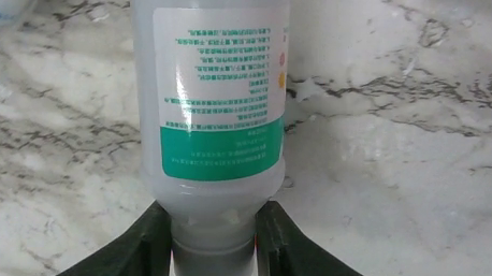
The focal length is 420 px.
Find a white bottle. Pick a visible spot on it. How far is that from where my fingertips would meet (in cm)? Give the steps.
Where the fingertips would meet: pixel (215, 206), depth ≈ 14.9 cm
White bottle: pixel (210, 23), depth ≈ 10.1 cm
Forward = object depth − fingertip depth = 10.1 − 14.9 = -4.8 cm
Right of the fingertips ≈ 0.1 cm
Down from the fingertips ≈ -5.0 cm
Total distance = √(forward² + right² + down²) = √((-4.8)² + 0.1² + (-5.0)²) = 6.9 cm
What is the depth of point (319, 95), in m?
0.15
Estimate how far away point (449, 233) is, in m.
0.16
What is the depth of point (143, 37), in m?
0.11
